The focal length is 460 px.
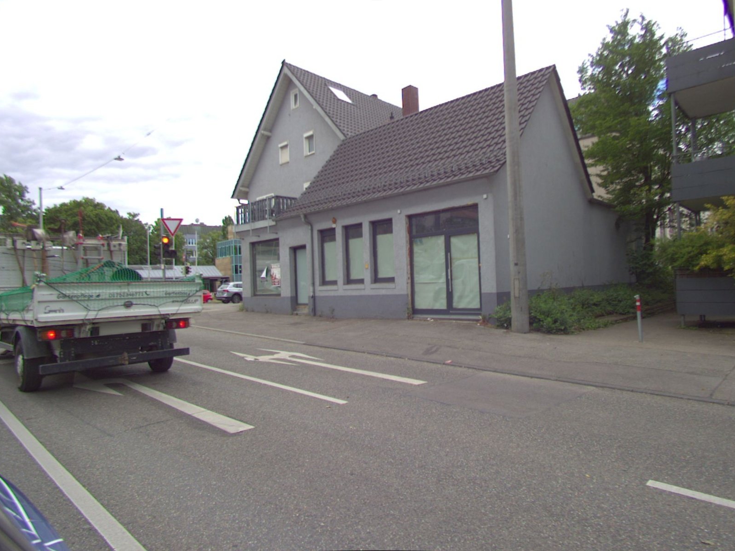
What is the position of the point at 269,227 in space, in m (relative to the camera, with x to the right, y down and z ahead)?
(-3.65, -1.76, 17.29)

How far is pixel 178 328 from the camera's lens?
7.05 meters

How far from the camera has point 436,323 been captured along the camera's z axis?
12273 mm

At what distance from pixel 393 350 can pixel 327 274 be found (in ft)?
21.9

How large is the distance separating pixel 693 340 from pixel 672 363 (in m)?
3.52

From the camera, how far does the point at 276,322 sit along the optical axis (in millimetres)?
16037

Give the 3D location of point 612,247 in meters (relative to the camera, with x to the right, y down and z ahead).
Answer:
(9.51, -1.07, 17.56)

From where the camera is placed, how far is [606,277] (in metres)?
17.0

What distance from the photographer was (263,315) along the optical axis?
1809 cm

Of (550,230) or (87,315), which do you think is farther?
(550,230)

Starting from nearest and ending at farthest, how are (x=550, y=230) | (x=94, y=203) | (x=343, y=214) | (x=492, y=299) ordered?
(x=492, y=299) → (x=550, y=230) → (x=343, y=214) → (x=94, y=203)

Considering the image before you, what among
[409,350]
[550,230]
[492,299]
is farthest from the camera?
[550,230]

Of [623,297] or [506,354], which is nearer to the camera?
[506,354]

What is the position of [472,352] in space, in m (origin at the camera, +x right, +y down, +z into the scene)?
(2.03, 1.44, 8.74)

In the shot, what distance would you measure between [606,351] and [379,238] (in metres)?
7.46

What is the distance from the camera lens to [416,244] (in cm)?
1303

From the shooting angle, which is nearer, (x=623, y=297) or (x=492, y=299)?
(x=492, y=299)

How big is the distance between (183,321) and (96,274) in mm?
3153

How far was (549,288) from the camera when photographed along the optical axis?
43.2ft

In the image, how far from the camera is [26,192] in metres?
77.2

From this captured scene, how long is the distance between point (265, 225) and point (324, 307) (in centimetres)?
427

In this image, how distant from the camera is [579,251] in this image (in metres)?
15.0

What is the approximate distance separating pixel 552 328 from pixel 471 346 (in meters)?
2.15
